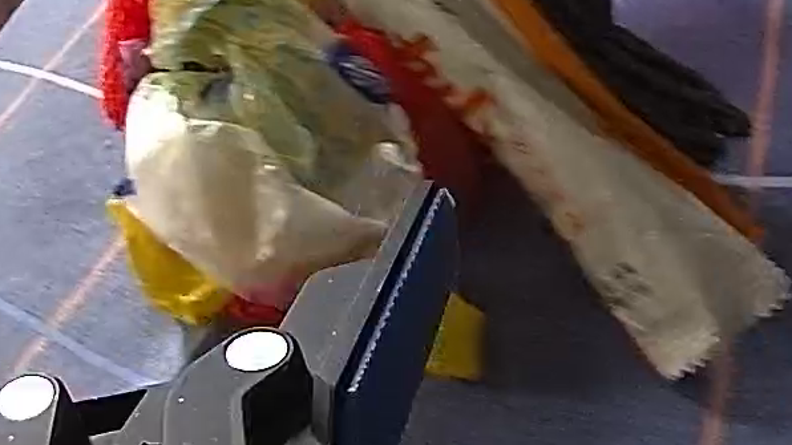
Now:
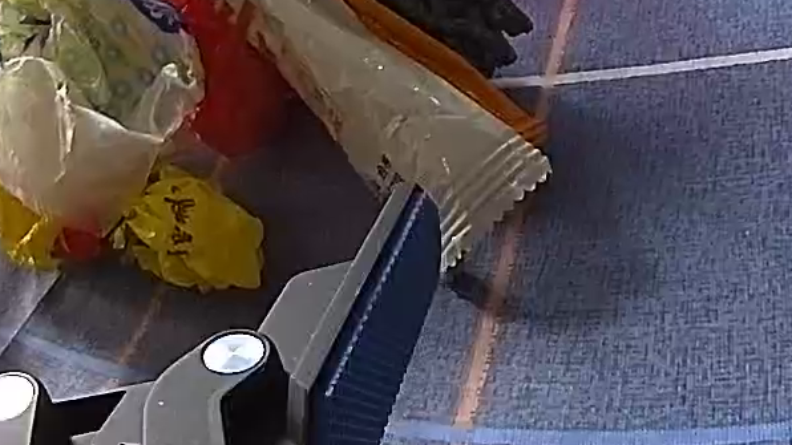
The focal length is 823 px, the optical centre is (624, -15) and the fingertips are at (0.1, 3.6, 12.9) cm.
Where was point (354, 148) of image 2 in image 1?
[591, 251]
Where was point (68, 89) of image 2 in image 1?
[277, 164]
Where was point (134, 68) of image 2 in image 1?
[331, 137]
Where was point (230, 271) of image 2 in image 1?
[453, 364]
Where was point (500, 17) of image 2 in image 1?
[732, 127]
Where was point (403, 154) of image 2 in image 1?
[653, 267]
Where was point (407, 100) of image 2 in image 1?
[657, 212]
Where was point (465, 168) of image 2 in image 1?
[713, 283]
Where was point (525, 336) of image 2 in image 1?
[752, 437]
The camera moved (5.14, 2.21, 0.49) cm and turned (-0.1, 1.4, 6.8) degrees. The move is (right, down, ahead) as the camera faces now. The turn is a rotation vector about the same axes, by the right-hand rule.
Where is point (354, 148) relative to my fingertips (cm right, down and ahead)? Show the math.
Match in image 1: (591, 251)
Lens distortion: large, but it mostly cancels out here
Without the rotation = (591, 251) rotated by (0.1, -1.4, -6.8) degrees = (603, 253)
Shift in x = 603 - 354 = 249 px
Pixels from centre = 603 - 624 = -21 px
Depth = (focal length × move right - pixels from centre × move ahead) / shift = (823 × 5.14 - (-21) × 0.49) / 249 = (4230.22 - (-10.29)) / 249 = 4240.51 / 249 = 17.0 cm
Right of the camera ≈ -5.9 cm
Down from the camera ≈ 3.6 cm
Offset = (right, down, depth) - fingertips = (-5.9, 3.6, 17.0) - (0.1, 3.6, 12.9) = (-6.0, 0.0, 4.1) cm
Is that point where the fingertips would close? no
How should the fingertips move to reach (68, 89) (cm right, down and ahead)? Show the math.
Match in image 1: (277, 164)
Lens distortion: too large to triangulate
Depth by eye ≈ 14.9 cm
Right of the camera ≈ -12.2 cm
Down from the camera ≈ 2.3 cm
Offset = (right, down, depth) - fingertips = (-12.2, 2.3, 14.9) - (0.1, 3.6, 12.9) = (-12.3, -1.3, 2.0) cm
Is that point where the fingertips would close? no
